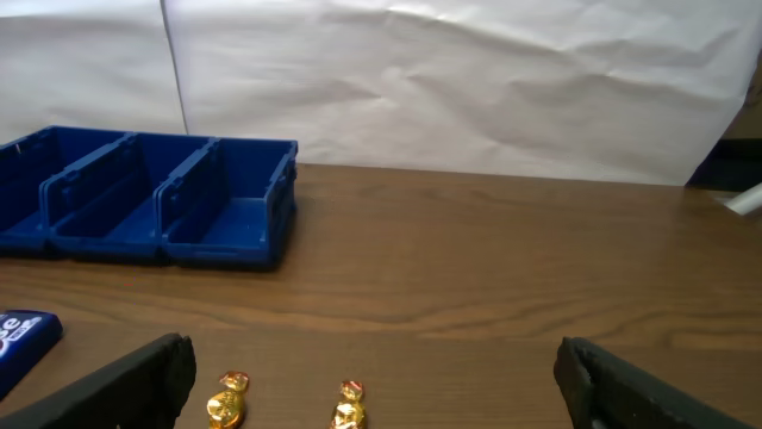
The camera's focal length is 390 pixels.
Question: In the wrist-mounted camera's picture, how far above or below the tool's aim does the gold candy at (226, 405) appear?
(A) 14.4 cm up
(B) 14.4 cm down
Answer: (B)

Question: Does reaching the gold candy at (226, 405) mean moving the hand left or right?
(A) right
(B) left
Answer: (B)

Question: Would a 5.5 cm advance of the TCP along its approach vector fall short of the blue pack at (30, 328)?
(A) No
(B) Yes
Answer: (B)

Question: Tell me which way, left or right, the TCP should go for the blue pack at (30, 328).
(A) left
(B) right
Answer: (A)

Question: Give the along-axis distance from the fingertip plane to the gold candy at (226, 405).
(A) 8.3 cm
(B) 5.5 cm
Answer: (A)

